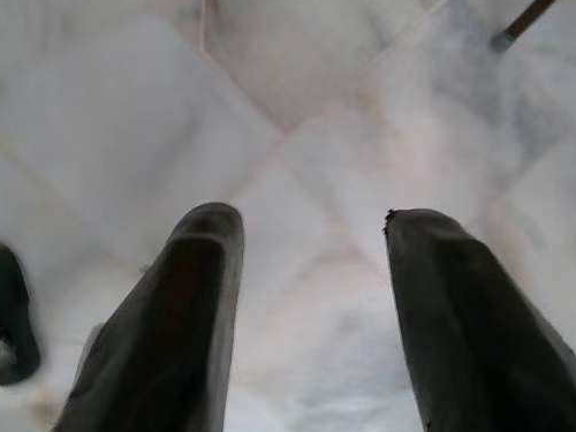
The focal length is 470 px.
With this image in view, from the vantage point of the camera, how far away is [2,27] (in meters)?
0.62

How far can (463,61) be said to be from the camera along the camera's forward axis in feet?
2.23

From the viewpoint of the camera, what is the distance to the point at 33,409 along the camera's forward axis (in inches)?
25.74

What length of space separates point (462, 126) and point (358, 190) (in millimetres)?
184

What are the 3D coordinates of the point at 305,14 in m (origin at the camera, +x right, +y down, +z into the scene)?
(0.026, -0.291, 0.653)

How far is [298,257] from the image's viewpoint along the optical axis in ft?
2.21

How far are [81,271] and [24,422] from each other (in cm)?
22.5

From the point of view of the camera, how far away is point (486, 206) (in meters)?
0.70

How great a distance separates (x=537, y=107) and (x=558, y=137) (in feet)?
0.19

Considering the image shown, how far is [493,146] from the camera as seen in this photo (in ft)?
2.27

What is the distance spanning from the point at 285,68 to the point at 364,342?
1.366 feet

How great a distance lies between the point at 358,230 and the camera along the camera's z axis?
2.229 ft

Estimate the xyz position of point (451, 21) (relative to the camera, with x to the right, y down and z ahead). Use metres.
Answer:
(0.242, -0.289, 0.673)

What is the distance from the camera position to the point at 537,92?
694mm

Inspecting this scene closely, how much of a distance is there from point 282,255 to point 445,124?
1.010 feet

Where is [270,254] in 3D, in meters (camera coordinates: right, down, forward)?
(-0.026, 0.055, 0.670)

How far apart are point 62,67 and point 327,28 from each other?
0.38 metres

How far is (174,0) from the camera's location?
0.64 meters
